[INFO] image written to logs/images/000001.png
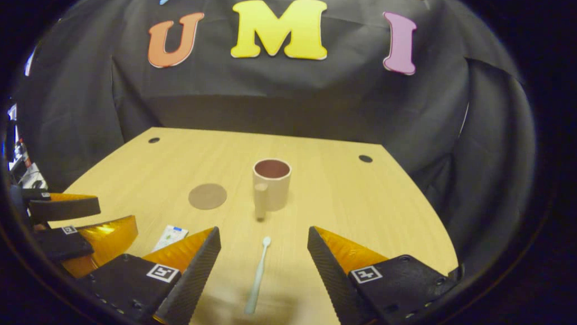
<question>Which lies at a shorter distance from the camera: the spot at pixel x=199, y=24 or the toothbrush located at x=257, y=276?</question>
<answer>the toothbrush located at x=257, y=276</answer>
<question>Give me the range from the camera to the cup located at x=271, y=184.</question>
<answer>about 12.8 in</answer>
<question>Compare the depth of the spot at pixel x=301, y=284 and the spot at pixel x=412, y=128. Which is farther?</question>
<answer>the spot at pixel x=412, y=128</answer>
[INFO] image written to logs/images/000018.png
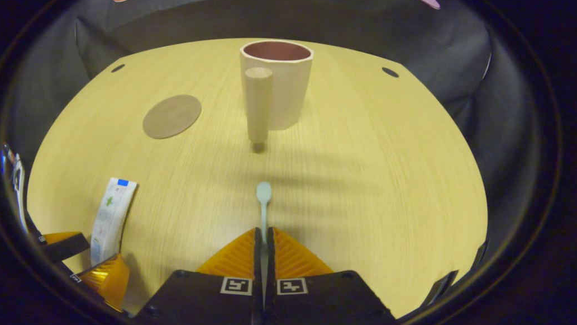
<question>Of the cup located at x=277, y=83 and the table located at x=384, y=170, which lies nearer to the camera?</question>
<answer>the cup</answer>
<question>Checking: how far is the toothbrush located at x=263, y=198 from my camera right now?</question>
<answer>about 6.4 in</answer>
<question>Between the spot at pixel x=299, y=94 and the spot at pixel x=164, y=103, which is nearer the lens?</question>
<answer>the spot at pixel x=299, y=94</answer>
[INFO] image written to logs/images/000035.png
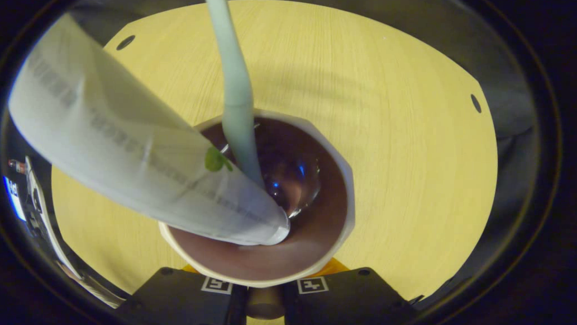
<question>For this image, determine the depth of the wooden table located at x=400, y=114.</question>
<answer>about 7.7 in</answer>
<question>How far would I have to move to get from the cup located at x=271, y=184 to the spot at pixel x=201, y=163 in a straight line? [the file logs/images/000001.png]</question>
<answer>about 11.4 in</answer>
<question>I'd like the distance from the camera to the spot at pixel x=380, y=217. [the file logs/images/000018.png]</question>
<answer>about 6.8 in</answer>
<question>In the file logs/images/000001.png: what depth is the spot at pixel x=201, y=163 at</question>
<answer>about 19.6 in</answer>
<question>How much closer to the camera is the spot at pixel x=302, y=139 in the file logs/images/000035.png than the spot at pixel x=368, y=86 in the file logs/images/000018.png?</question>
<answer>9.3 in</answer>
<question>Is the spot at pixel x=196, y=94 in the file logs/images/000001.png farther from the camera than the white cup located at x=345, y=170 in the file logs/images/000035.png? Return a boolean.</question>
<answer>true</answer>
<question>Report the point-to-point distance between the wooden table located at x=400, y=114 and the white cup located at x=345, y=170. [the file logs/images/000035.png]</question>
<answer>about 7.6 in</answer>
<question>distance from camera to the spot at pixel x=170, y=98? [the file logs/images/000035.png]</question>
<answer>about 6.5 in</answer>
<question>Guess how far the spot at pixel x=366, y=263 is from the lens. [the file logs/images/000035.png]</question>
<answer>about 6.8 in</answer>
